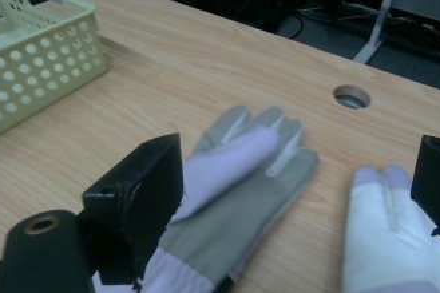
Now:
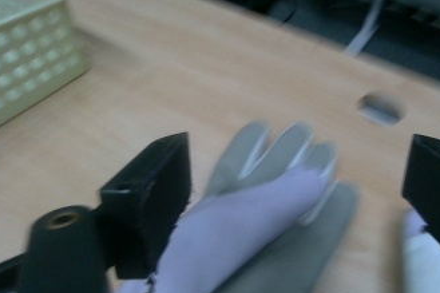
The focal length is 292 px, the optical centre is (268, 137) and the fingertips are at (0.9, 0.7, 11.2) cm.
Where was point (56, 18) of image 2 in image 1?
[86, 27]
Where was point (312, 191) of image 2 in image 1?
[270, 145]
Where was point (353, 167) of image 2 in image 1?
[322, 139]
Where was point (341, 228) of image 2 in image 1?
[301, 181]
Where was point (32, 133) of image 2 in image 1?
[66, 114]
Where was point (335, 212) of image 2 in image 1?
[295, 168]
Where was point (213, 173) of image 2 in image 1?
[201, 138]
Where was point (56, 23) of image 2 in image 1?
[86, 31]
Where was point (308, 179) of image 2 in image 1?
[267, 136]
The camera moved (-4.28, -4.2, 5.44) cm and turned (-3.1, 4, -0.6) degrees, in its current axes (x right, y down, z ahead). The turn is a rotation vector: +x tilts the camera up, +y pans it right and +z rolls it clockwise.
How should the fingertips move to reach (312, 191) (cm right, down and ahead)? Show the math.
Same point in image 1: (270, 145)
Lens distortion: small
With the camera's turn undone = (270, 145) rotated by (3.1, -4, 0.6) degrees = (250, 129)
Disparity in x = 250 − 312 = -62 px
Pixels from centre = 250 − 268 = -18 px
Depth = (focal length × move right − pixels from centre × move ahead) ÷ disparity = (292 × (-4.28) − (-18) × 5.44) ÷ (-62) = (-1249.76 − (-97.92)) ÷ (-62) = -1151.84 ÷ (-62) = 18.6 cm
Right of the camera = (x − centre x) × depth ÷ focal length = (312 − 268) × 18.6 ÷ 292 = 2.8 cm
Down from the camera = (y − centre y) × depth ÷ focal length = (191 − 137) × 18.6 ÷ 292 = 3.4 cm
From the fingertips = (right, down, depth) − fingertips = (2.8, 3.4, 18.6) − (0.9, 0.7, 11.2) = (1.9, 2.7, 7.4) cm
Would closing now pinch that exact spot? no
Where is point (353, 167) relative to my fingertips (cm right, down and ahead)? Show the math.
Same point in image 1: (322, 139)
Lens distortion: small
With the camera's turn undone = (322, 139) rotated by (3.1, -4, 0.6) degrees = (301, 124)
Disparity in x = 301 − 353 = -52 px
Pixels from centre = 301 − 268 = 33 px
Depth = (focal length × move right − pixels from centre × move ahead) ÷ disparity = (292 × (-4.28) − 33 × 5.44) ÷ (-52) = (-1249.76 − 179.52) ÷ (-52) = -1429.28 ÷ (-52) = 27.5 cm
Right of the camera = (x − centre x) × depth ÷ focal length = (353 − 268) × 27.5 ÷ 292 = 8.0 cm
Down from the camera = (y − centre y) × depth ÷ focal length = (167 − 137) × 27.5 ÷ 292 = 2.8 cm
From the fingertips = (right, down, depth) − fingertips = (8.0, 2.8, 27.5) − (0.9, 0.7, 11.2) = (7.1, 2.1, 16.3) cm
Would closing now pinch that exact spot? no
